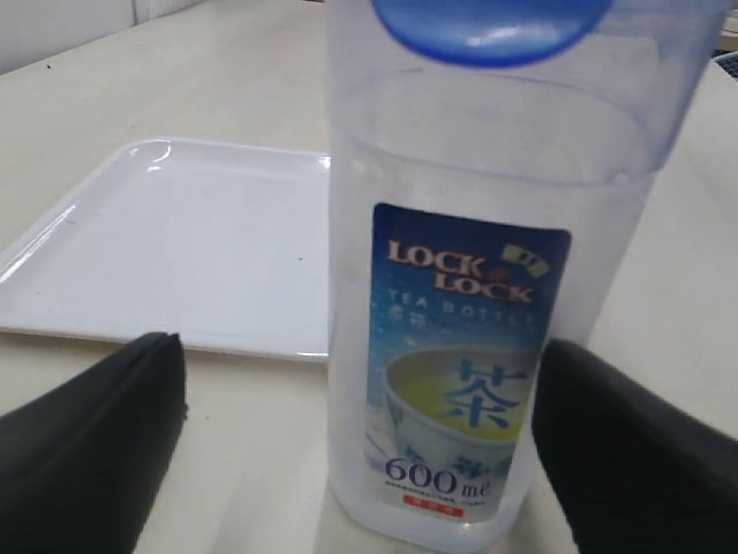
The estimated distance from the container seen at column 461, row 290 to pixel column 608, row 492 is 4.6 cm.
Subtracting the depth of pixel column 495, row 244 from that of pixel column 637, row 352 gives 14.4 cm.
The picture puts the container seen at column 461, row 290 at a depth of 12.2 cm.
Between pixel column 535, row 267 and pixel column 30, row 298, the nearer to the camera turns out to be pixel column 535, row 267.
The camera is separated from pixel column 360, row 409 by 15.5 cm.
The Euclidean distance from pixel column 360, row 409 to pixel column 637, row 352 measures 16.1 cm.
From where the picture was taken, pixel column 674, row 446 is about 7.9 cm away.
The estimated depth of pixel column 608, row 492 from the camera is 9.2 cm.
